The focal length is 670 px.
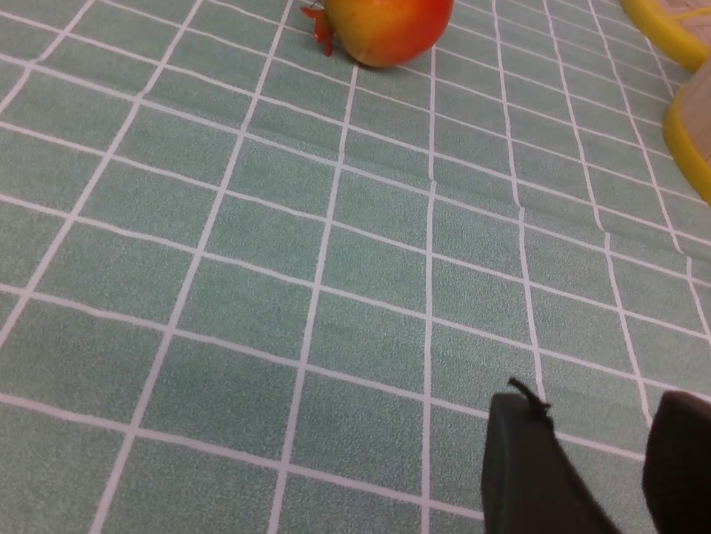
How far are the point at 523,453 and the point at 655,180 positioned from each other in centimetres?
38.3

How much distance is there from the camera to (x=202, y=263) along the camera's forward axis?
0.259 meters

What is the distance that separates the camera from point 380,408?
0.241 metres

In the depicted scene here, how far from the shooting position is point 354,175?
329 millimetres

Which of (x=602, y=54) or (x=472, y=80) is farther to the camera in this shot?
(x=602, y=54)

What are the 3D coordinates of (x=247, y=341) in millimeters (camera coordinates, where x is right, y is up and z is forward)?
(-39, -27, 242)

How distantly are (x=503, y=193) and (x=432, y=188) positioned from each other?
0.148 ft

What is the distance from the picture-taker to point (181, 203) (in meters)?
0.277

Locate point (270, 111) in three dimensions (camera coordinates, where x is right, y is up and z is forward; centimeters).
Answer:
(-4.4, 8.0, 34.3)

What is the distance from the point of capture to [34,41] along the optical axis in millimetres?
319

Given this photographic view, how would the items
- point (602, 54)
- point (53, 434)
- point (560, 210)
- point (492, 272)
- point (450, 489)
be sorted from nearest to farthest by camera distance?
point (53, 434) < point (450, 489) < point (492, 272) < point (560, 210) < point (602, 54)

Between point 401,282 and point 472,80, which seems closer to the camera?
point 401,282

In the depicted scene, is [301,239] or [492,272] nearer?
[301,239]

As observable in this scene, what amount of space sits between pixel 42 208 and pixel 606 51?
0.464m

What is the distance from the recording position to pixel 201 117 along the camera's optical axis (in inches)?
12.62

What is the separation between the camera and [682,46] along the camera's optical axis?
577 millimetres

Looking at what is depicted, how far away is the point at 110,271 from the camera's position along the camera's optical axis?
24.3 cm

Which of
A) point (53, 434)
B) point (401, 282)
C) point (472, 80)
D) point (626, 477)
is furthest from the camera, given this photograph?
point (472, 80)

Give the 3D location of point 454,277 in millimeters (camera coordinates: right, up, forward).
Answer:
(45, -5, 303)

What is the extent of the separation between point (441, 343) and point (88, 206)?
15.0cm

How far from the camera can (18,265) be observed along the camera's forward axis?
23.2 centimetres

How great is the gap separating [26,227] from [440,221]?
0.182 metres

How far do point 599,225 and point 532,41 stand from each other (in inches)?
8.10
